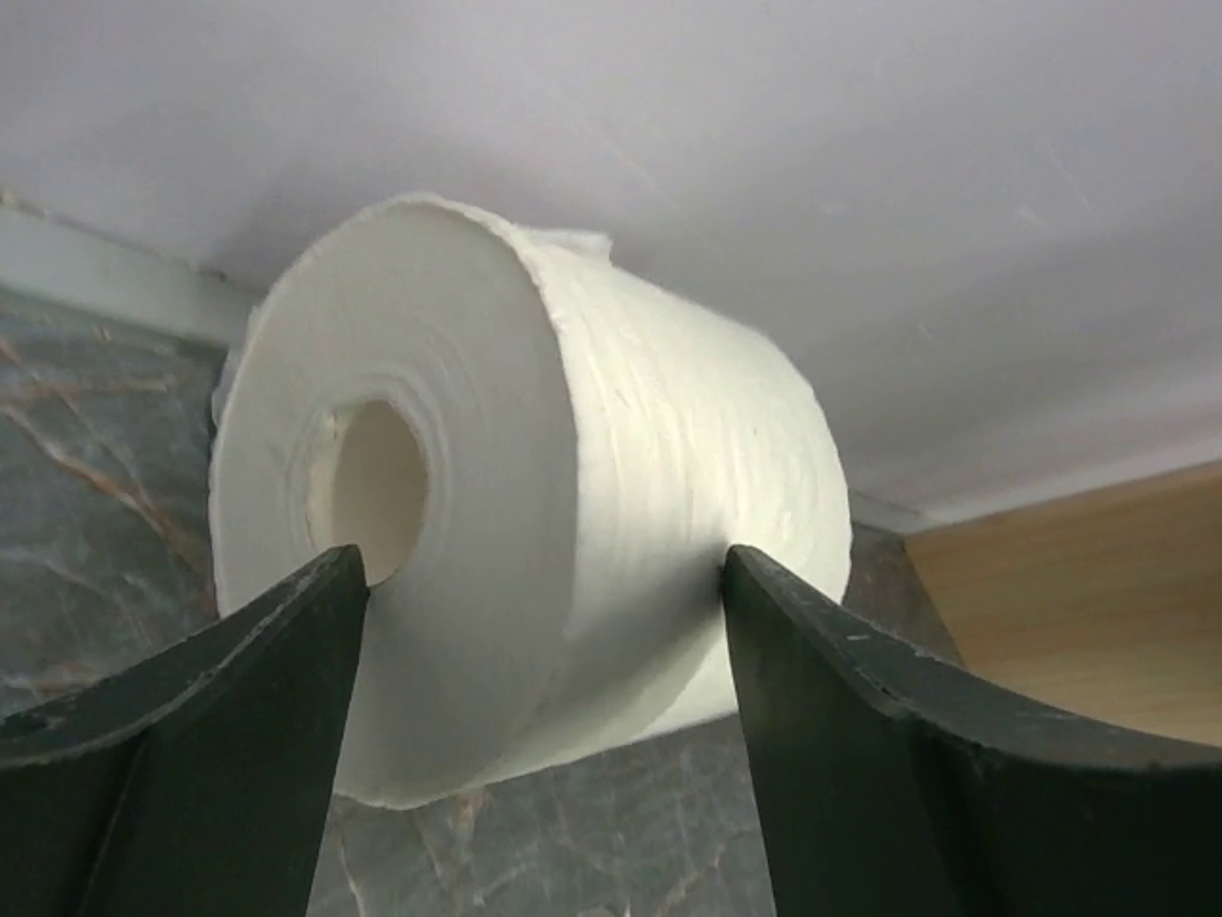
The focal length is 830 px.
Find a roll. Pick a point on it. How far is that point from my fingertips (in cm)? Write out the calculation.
Where the fingertips would meet: pixel (542, 564), depth ≈ 14.9 cm
Roll: pixel (571, 478), depth ≈ 12.0 cm
Forward = object depth − fingertip depth = 12.0 − 14.9 = -2.9 cm
Right of the fingertips ≈ 0.5 cm
Down from the fingertips ≈ -1.6 cm
Total distance = √(forward² + right² + down²) = √((-2.9)² + 0.5² + (-1.6)²) = 3.3 cm
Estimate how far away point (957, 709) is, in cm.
7.6
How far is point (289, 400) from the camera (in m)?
0.155
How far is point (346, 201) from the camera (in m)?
0.205
